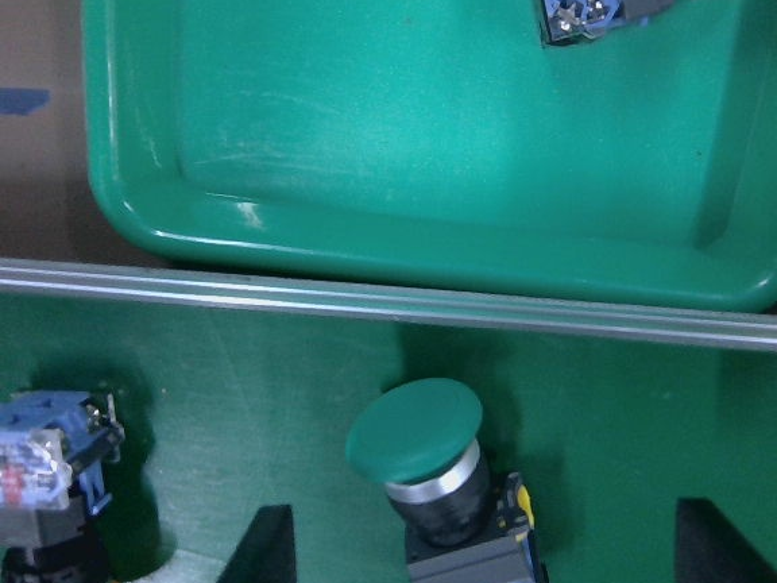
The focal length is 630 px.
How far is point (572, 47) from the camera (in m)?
0.22
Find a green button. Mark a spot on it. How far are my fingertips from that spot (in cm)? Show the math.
Where the fingertips would meet: pixel (480, 516), depth ≈ 16.0 cm
Green button: pixel (418, 428), depth ≈ 17.6 cm
Forward = object depth − fingertip depth = 17.6 − 16.0 = 1.6 cm
Right of the fingertips ≈ -1.6 cm
Down from the fingertips ≈ -1.9 cm
Straight-line distance = √(forward² + right² + down²) = √(1.6² + (-1.6)² + (-1.9)²) = 3.0 cm
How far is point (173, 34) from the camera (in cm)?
22.2
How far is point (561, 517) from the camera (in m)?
0.20
